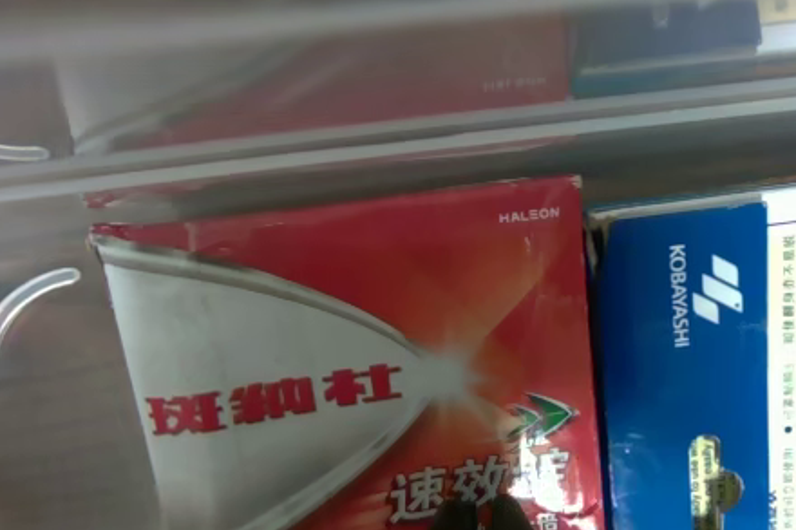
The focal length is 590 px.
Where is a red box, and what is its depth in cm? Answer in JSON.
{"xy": [337, 353], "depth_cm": 7.9}
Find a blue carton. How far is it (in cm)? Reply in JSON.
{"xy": [679, 407], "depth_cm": 9.4}
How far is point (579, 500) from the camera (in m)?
0.089
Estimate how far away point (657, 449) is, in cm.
9.5
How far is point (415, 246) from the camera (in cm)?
7.7
